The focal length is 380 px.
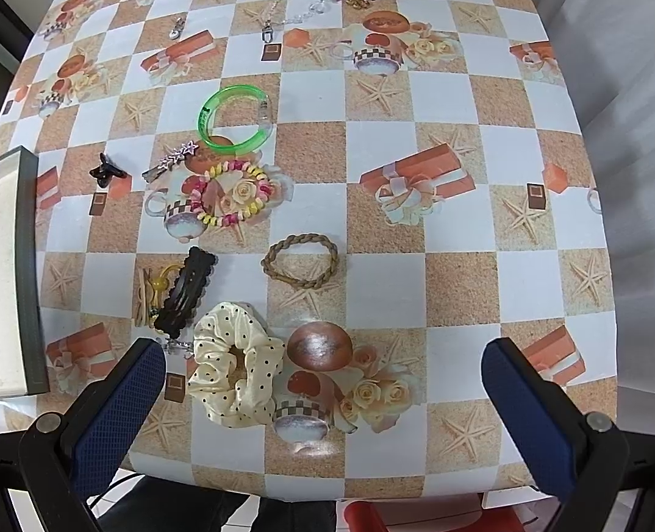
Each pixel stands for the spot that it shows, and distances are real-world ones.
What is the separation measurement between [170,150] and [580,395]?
18.30 inches

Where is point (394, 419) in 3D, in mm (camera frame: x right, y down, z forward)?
(55, 127, 289)

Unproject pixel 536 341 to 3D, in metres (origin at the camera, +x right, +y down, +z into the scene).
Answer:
(0.184, 0.070, 0.292)

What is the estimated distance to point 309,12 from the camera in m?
0.37

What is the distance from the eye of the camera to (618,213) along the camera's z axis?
1.504 ft

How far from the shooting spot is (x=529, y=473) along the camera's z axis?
26.6cm

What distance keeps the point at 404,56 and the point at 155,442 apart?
457 millimetres

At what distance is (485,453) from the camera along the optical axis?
274 millimetres

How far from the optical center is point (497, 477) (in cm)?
26.9

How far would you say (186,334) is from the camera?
12.38 inches

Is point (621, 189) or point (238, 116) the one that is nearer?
point (238, 116)

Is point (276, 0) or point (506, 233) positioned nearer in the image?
point (506, 233)

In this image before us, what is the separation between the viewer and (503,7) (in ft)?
1.17

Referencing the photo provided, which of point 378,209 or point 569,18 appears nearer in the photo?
point 378,209

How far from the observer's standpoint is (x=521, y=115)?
331 millimetres

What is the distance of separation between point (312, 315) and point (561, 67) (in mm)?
638

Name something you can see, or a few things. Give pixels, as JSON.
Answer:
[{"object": "green plastic bangle", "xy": [235, 122]}]

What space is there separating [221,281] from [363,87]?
0.23 meters
